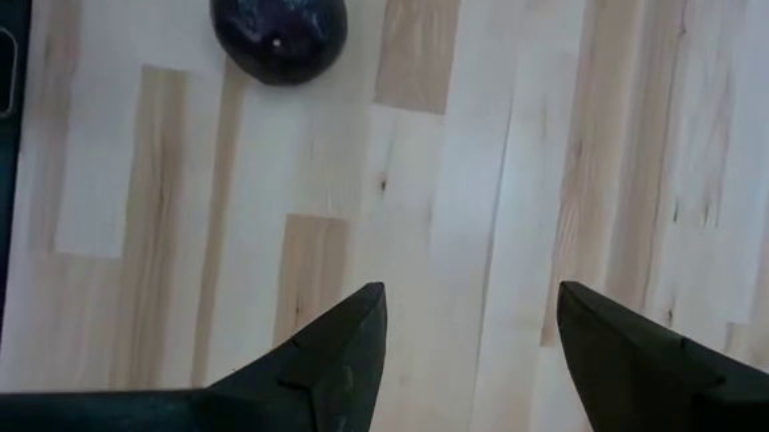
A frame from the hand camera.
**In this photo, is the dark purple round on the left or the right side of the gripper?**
left

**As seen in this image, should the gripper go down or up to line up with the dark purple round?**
up

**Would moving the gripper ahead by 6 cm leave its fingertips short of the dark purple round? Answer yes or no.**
yes

